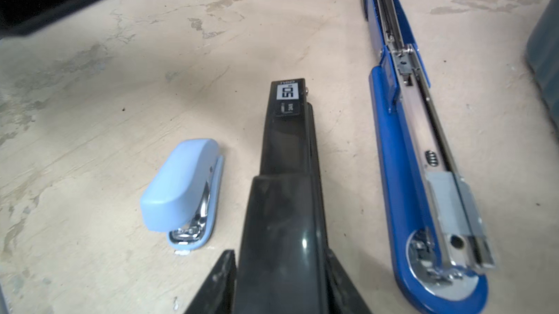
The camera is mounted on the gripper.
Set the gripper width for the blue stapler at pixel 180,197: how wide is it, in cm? 4 centimeters
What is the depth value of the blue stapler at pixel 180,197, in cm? 12 centimeters
